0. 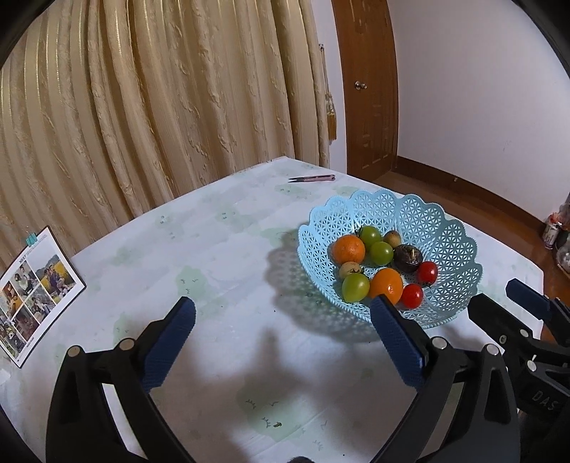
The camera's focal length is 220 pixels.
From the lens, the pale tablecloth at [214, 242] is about 33.9 cm away.
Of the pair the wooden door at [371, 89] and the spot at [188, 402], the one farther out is the wooden door at [371, 89].
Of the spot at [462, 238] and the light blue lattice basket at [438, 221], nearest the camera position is the spot at [462, 238].
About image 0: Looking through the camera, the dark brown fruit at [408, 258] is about 22.4 cm away.
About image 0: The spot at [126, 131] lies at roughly 55.2 cm from the camera.
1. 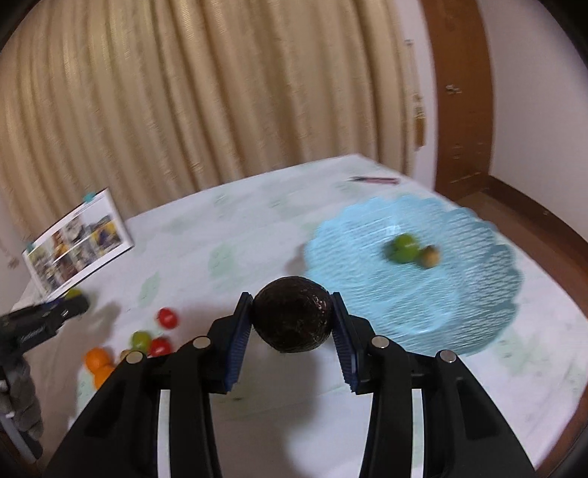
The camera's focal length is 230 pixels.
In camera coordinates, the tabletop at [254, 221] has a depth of 39.3 cm.
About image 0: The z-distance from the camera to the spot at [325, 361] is 17.6 cm.
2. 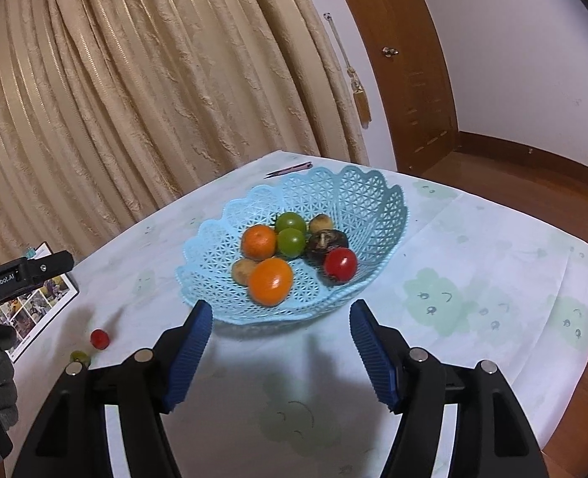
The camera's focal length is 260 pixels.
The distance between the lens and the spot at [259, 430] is 13.2 cm.
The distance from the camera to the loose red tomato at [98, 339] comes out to 23.4 cm.
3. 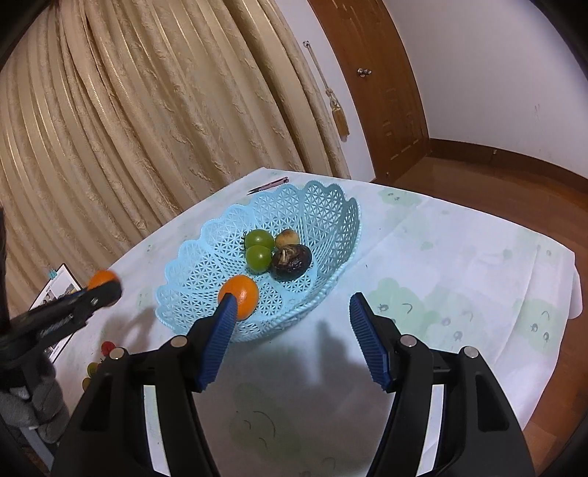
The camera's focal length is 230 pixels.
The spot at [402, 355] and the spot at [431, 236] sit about 16.3 cm from each other.
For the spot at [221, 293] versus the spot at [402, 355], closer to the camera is the spot at [402, 355].
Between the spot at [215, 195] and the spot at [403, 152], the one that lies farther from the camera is the spot at [403, 152].
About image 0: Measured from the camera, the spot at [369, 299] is 21.1 cm away.
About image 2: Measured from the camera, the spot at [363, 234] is 24.7 cm away.
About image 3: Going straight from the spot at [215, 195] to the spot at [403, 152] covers 180.5 cm.
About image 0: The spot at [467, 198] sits 170.8 cm from the camera.
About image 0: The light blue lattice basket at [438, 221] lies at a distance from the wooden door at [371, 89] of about 181.2 cm.
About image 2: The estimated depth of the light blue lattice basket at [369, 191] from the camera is 25.2 cm.
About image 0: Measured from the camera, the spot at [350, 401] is 14.0 cm away.
